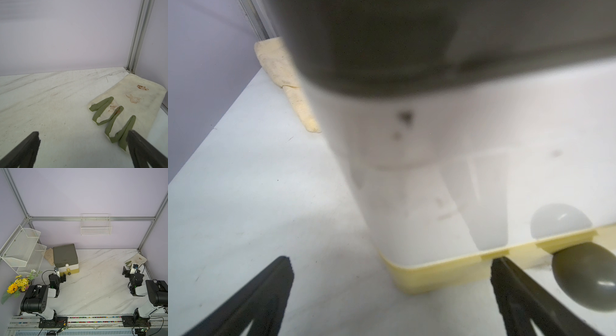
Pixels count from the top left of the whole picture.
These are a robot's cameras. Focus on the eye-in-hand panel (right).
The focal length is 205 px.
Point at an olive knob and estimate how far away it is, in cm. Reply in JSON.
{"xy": [591, 278], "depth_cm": 9.0}
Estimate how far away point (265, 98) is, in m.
0.28
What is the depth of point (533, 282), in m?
0.07
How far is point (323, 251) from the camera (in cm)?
15.3
